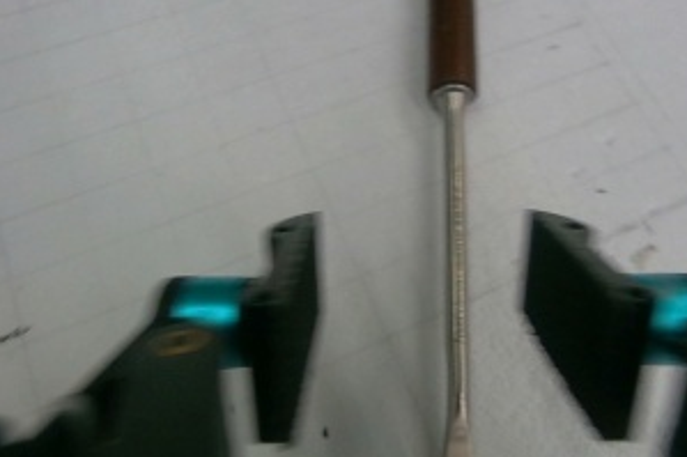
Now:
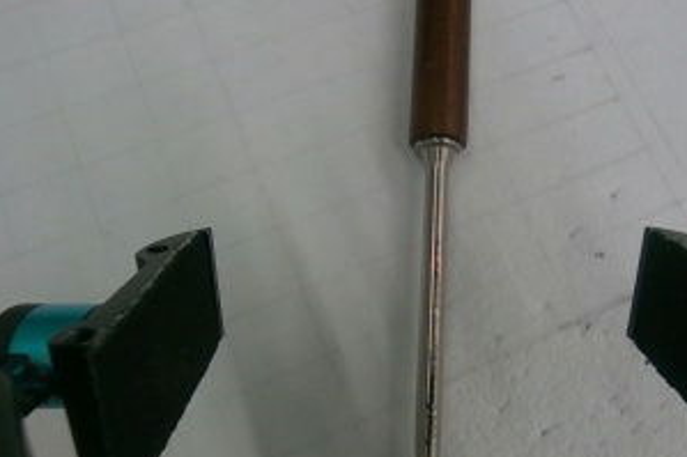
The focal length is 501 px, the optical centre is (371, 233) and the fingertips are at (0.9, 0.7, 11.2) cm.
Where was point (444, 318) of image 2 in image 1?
[466, 244]
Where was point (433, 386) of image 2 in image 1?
[458, 305]
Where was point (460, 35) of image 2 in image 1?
[468, 5]
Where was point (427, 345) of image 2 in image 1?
[451, 269]
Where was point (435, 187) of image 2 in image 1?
[453, 130]
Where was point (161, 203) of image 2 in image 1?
[208, 149]
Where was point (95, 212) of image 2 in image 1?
[150, 157]
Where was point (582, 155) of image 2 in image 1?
[579, 109]
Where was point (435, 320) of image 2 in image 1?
[457, 248]
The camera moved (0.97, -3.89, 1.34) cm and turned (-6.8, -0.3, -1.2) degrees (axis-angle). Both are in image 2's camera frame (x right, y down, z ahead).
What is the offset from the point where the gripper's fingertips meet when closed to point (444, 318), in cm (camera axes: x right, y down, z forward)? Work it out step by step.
In image 1: (466, 244)
Lens distortion: small
With the camera's turn undone = (466, 244) rotated by (6.8, 0.3, 1.2) degrees = (470, 186)
Shift in y = 186 - 318 = -132 px
Pixels from centre = 186 - 233 = -47 px
Depth = (focal length * move down - pixels from centre * move ahead) / shift = (501 * (-3.89) - (-47) * 1.34) / (-132) = (-1948.89 - (-62.98)) / (-132) = -1885.91 / (-132) = 14.3 cm
Right of the camera = (x - centre x) * depth / focal length = (444 - 371) * 14.3 / 501 = 2.1 cm
Down from the camera = (y - centre y) * depth / focal length = (318 - 233) * 14.3 / 501 = 2.4 cm
Offset = (right, down, depth) - fingertips = (2.1, 2.4, 14.3) - (0.9, 0.7, 11.2) = (1.2, 1.7, 3.1) cm
Would closing now pinch that exact spot? no
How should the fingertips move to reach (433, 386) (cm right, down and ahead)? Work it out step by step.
In image 1: (458, 305)
Lens distortion: small
With the camera's turn undone = (458, 305) rotated by (6.8, 0.3, 1.2) degrees = (459, 247)
Shift in y = 247 - 386 = -139 px
Pixels from centre = 247 - 233 = 14 px
Depth = (focal length * move down - pixels from centre * move ahead) / shift = (501 * (-3.89) - 14 * 1.34) / (-139) = (-1948.89 - 18.76) / (-139) = -1967.65 / (-139) = 14.2 cm
Right of the camera = (x - centre x) * depth / focal length = (433 - 371) * 14.2 / 501 = 1.8 cm
Down from the camera = (y - centre y) * depth / focal length = (386 - 233) * 14.2 / 501 = 4.3 cm
Offset = (right, down, depth) - fingertips = (1.8, 4.3, 14.2) - (0.9, 0.7, 11.2) = (0.9, 3.6, 3.0) cm
Would closing now pinch that exact spot? no
